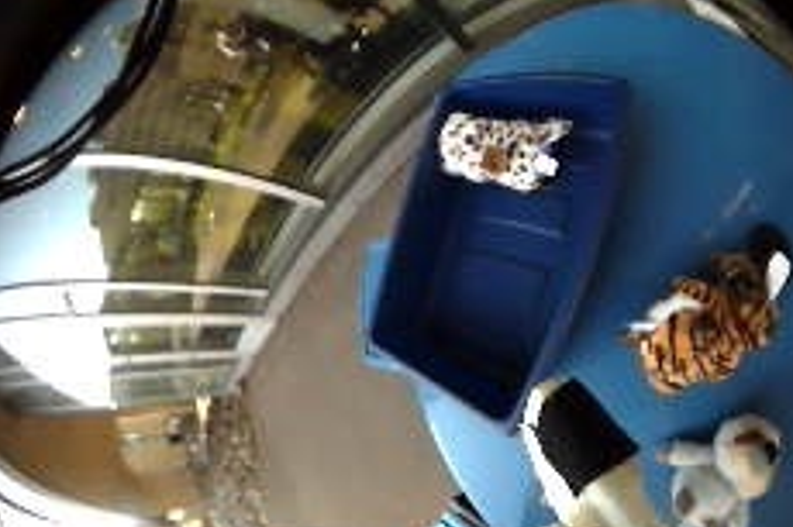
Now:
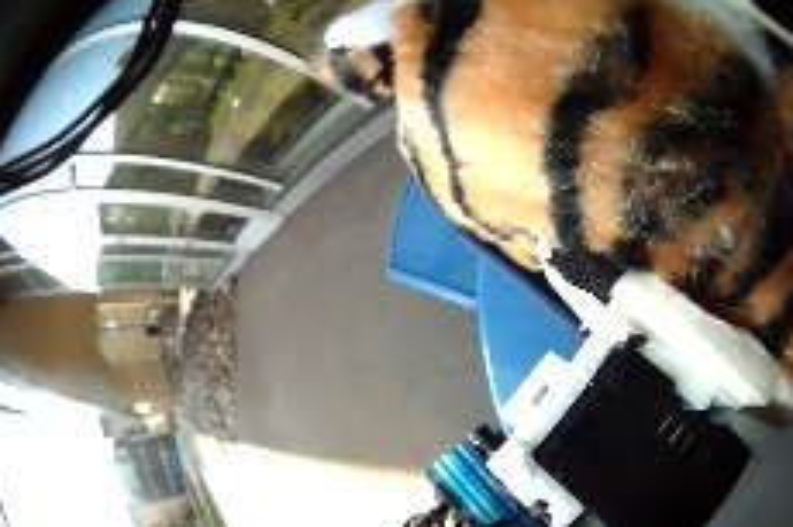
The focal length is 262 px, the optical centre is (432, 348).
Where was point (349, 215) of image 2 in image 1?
[331, 307]
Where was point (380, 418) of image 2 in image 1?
[402, 493]
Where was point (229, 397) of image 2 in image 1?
[259, 496]
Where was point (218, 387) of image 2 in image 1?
[247, 488]
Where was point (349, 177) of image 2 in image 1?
[324, 272]
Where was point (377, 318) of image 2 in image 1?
[376, 398]
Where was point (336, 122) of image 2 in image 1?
[298, 224]
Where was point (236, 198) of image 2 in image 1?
[229, 308]
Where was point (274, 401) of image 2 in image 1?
[301, 494]
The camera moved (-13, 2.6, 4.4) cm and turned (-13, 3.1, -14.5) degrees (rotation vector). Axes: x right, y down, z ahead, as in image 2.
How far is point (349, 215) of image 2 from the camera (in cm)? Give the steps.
Same point in image 1: (331, 307)
Lens distortion: too large to triangulate
Depth by eye ~ 172.6 cm
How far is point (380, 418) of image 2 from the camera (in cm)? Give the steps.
Same point in image 1: (402, 493)
Lens distortion: too large to triangulate
Depth by eye ~ 165.8 cm
